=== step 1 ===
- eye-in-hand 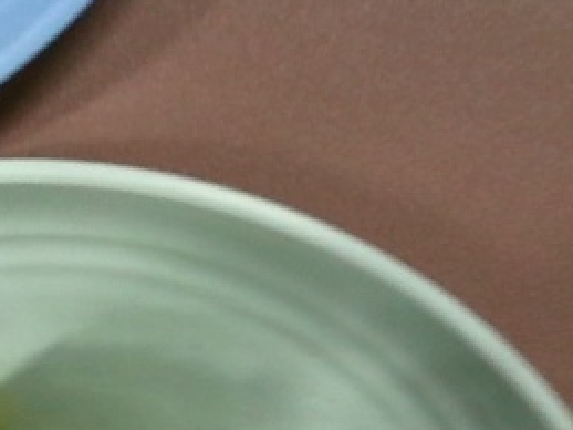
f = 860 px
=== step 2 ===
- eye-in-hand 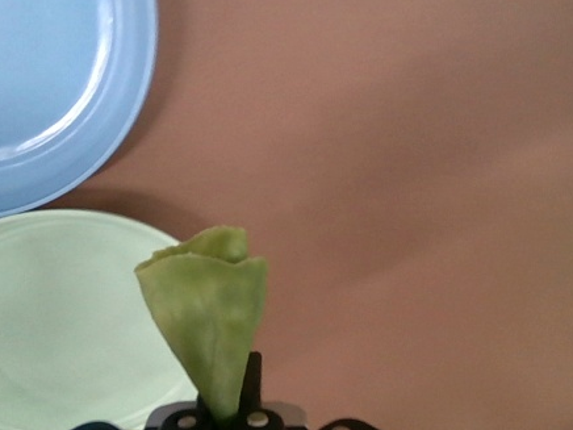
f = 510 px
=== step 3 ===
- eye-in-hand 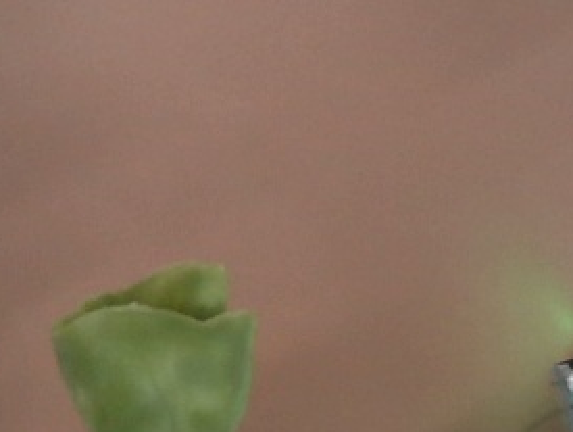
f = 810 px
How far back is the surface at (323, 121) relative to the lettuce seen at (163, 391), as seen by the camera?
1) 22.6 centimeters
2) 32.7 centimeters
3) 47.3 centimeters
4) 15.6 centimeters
2) 32.7 centimeters
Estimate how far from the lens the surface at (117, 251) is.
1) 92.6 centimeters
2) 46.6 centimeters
2) 46.6 centimeters
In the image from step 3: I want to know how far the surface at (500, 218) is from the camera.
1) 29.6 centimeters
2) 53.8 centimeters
2) 53.8 centimeters
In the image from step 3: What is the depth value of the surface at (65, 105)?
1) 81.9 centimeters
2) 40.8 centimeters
2) 40.8 centimeters
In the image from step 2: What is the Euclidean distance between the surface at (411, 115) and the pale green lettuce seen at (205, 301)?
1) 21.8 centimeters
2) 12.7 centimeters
1) 21.8 centimeters
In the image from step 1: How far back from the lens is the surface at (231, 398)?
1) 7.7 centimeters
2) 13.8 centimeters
2) 13.8 centimeters
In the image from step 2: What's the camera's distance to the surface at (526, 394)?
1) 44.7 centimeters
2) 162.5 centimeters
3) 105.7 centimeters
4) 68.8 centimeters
1) 44.7 centimeters
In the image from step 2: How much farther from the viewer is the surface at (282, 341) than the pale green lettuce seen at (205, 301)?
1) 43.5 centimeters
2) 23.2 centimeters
2) 23.2 centimeters
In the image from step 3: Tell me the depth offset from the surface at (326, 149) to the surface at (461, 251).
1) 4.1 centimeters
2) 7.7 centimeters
2) 7.7 centimeters
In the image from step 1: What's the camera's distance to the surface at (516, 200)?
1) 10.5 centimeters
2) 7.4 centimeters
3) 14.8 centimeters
3) 14.8 centimeters
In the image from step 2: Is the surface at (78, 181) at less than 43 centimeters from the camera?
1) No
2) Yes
2) Yes
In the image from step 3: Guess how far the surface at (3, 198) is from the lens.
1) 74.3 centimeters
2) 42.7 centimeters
2) 42.7 centimeters
